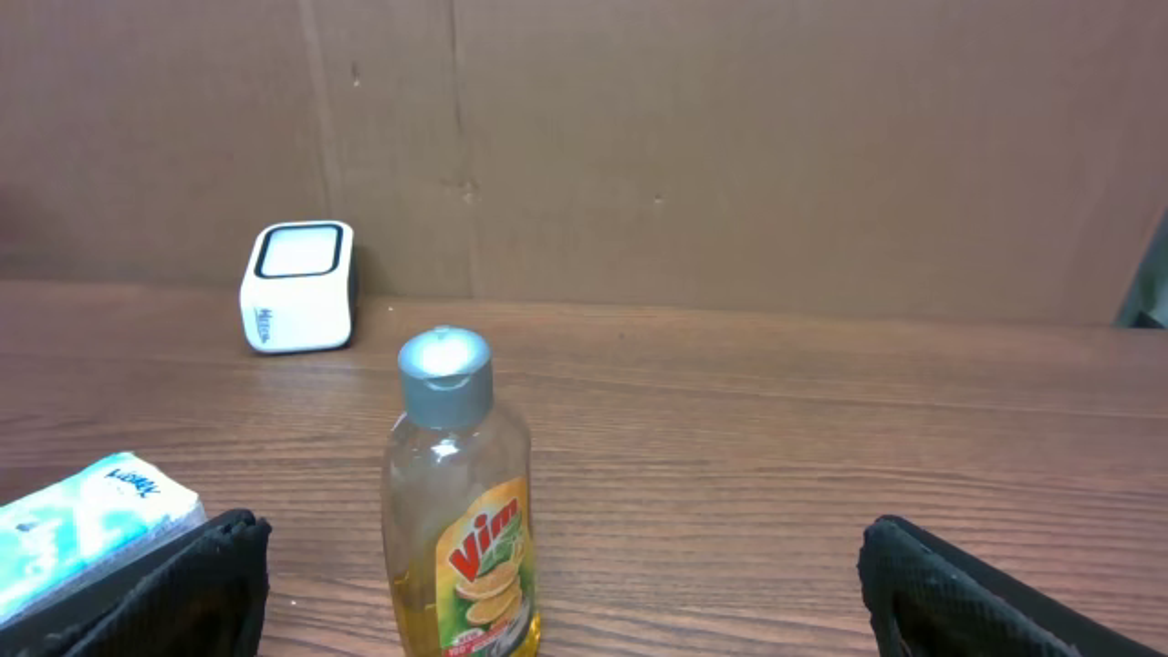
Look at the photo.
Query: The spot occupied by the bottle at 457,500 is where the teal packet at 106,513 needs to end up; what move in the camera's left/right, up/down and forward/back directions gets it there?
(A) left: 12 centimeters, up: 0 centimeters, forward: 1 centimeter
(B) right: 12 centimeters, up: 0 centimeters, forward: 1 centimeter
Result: B
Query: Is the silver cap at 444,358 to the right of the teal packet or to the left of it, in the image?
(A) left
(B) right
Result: B
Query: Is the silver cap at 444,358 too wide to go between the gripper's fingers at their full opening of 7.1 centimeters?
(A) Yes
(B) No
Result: B
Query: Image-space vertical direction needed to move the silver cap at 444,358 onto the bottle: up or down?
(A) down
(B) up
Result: A
